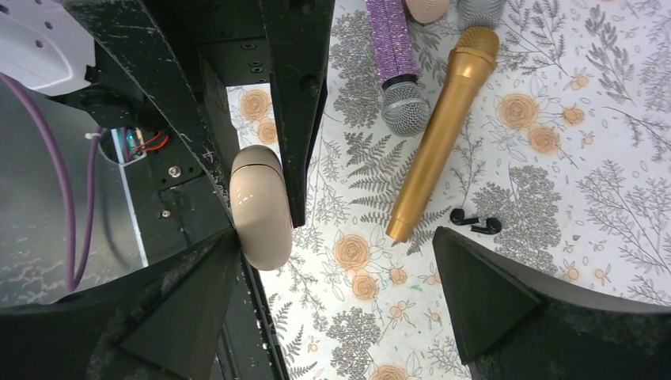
The left-right offset of the charging case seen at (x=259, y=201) with respect to the end effector is three centimetres to the left.
